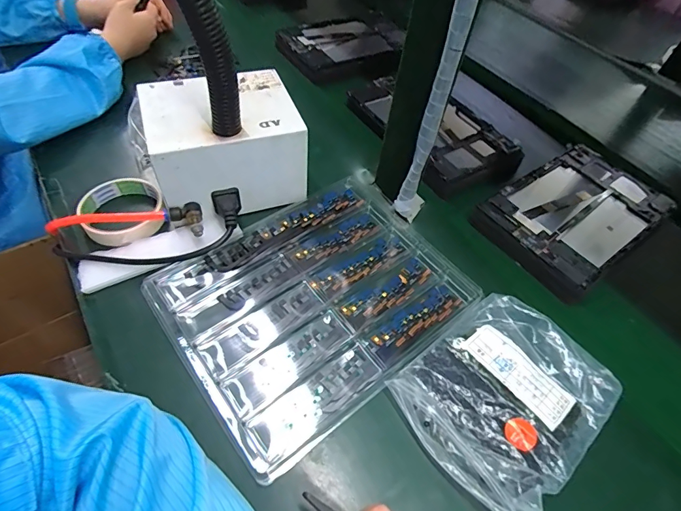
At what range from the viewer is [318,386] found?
0.35 meters

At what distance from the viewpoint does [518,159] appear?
1.870 ft

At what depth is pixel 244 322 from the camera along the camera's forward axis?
37.7 centimetres

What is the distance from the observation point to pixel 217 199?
426mm

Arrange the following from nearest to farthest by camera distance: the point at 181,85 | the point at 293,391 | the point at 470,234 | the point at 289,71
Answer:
1. the point at 293,391
2. the point at 181,85
3. the point at 470,234
4. the point at 289,71

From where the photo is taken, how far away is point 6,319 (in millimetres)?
706

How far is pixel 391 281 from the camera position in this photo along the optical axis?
16.63 inches

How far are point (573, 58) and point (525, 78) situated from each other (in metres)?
0.15

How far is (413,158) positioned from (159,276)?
0.29 metres

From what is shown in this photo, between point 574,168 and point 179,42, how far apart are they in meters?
0.67

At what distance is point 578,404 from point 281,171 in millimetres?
367

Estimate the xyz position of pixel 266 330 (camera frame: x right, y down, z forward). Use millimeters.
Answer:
(-70, 71, 376)

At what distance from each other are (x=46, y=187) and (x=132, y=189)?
0.374 ft

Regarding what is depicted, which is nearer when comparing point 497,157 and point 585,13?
point 497,157

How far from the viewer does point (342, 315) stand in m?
0.39

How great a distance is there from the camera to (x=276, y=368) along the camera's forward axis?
1.158 ft

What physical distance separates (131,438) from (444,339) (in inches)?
10.61

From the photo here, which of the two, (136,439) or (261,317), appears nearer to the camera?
(136,439)

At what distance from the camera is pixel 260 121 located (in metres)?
0.41

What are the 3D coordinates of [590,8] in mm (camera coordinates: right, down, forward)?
(779, -769, 1234)

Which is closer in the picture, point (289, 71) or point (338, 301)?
point (338, 301)

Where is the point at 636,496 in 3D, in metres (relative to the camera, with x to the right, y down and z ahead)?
(0.238, 0.194, 0.318)

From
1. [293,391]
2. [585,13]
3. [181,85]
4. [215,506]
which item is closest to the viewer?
[215,506]
